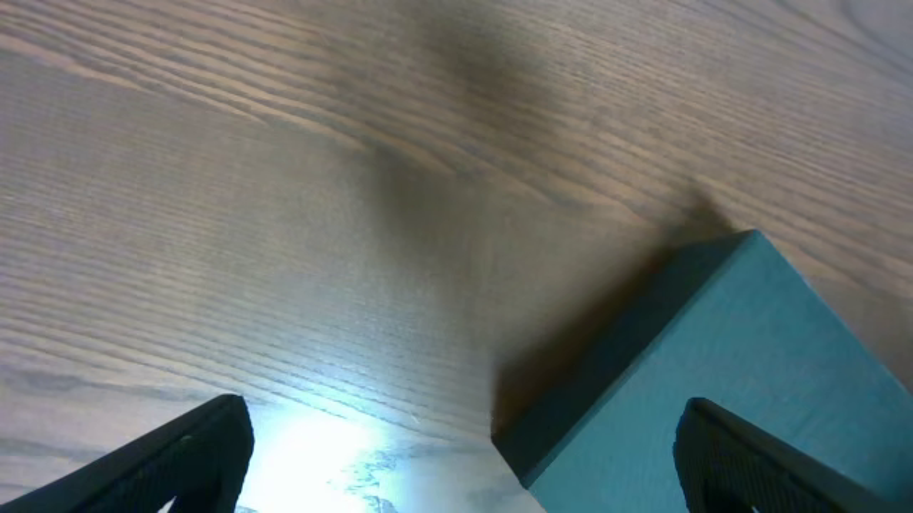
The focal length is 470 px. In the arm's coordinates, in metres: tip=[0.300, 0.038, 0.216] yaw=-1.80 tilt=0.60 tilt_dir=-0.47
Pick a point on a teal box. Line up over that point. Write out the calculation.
Teal box: at (768, 328)
Going straight down, the gripper lands at: (404, 348)
Offset right in the picture ≈ 0.228 m
Offset up in the picture ≈ 0.016 m
Picture right, in the arm's axes = (cos(yaw), sin(yaw)) = (cos(-1.80), sin(-1.80)) = (-0.227, -0.974)
Picture up, in the arm's axes = (-sin(yaw), cos(yaw)) = (0.974, -0.227)
Move = offset right · picture right + offset up · picture up = 0.228 · (-0.227, -0.974) + 0.016 · (0.974, -0.227) = (-0.036, -0.226) m
New position = tip + move = (0.300, 0.038) + (-0.036, -0.226) = (0.264, -0.188) m
Length of the move = √((-0.036)² + (-0.226)²) = 0.229 m
Already lined up (within 0.02 m)? 0.229 ≥ 0.02, so no
